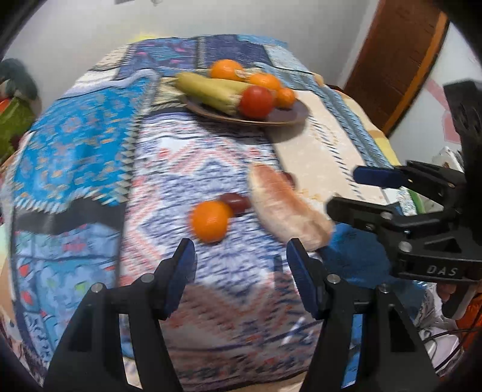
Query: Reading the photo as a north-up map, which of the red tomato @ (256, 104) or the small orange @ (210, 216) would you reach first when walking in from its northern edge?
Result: The red tomato
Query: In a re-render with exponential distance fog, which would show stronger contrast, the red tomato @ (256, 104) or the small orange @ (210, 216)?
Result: The small orange
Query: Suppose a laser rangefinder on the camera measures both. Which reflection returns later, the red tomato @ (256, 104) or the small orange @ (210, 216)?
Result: The red tomato
